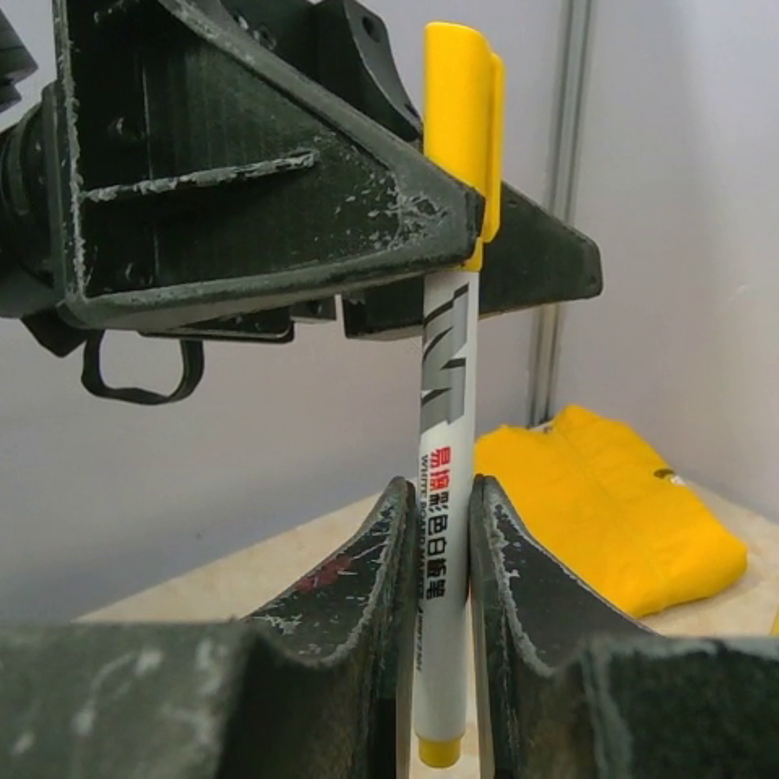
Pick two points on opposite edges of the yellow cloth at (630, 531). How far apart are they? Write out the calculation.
Physical span ≈ 25.8 cm
Edges: (536, 431), (693, 598)
Span in pixels = √((693 − 536)² + (598 − 431)²) = 229 px
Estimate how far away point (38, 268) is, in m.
0.210
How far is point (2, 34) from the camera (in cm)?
20.0
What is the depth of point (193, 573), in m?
0.693
